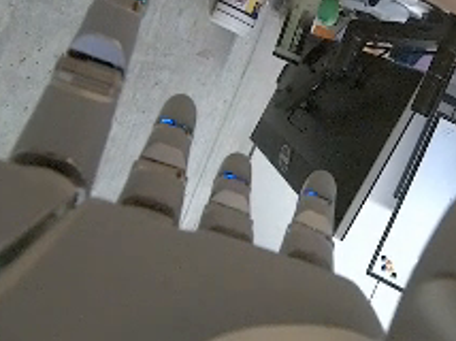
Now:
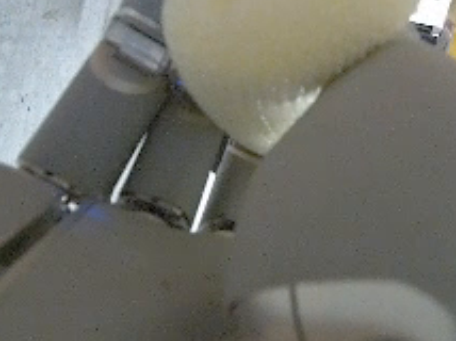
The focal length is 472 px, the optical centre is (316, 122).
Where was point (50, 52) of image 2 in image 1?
[196, 85]
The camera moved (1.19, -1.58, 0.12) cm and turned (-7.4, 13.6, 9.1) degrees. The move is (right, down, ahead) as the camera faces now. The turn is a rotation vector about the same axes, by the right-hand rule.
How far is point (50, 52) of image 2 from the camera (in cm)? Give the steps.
Match in image 1: (196, 85)
Lens distortion: small, but non-square pixels can throw off triangulation
Depth ≈ 119.6 cm
